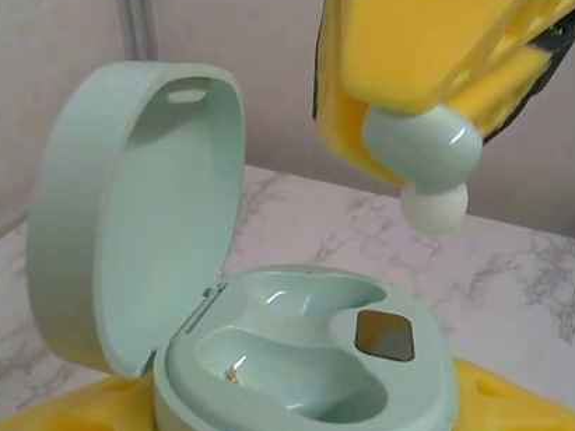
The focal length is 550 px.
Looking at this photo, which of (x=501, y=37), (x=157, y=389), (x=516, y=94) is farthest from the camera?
(x=516, y=94)

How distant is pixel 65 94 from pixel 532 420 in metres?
0.750

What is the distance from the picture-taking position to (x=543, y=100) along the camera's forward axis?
0.634m

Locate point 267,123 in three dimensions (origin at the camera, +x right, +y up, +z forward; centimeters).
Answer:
(-2.9, 13.5, 81.0)

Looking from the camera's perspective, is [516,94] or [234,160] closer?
[234,160]

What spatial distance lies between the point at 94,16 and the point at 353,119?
733mm

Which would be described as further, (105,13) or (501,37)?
(105,13)

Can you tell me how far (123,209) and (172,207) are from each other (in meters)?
0.016

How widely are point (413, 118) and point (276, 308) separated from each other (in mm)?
40

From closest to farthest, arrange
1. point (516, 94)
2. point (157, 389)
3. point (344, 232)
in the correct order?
point (157, 389) < point (516, 94) < point (344, 232)

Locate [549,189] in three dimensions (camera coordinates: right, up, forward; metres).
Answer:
(0.334, 0.033, 0.685)

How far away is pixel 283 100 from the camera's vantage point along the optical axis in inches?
30.70

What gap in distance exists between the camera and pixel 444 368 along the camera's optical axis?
7.4 cm

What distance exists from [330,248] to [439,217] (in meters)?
0.517

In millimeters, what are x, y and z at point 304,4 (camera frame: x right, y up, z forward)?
(22, 268, 697)

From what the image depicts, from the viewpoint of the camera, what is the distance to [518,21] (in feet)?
0.306

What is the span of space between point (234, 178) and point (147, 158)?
2.7 centimetres

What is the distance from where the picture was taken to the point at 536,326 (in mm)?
510

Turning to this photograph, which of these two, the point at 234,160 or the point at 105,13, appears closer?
the point at 234,160

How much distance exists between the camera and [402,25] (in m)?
0.086

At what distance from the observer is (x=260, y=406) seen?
60 mm

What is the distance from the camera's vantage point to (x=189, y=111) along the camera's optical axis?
0.091m

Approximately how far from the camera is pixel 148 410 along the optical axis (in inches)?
2.74
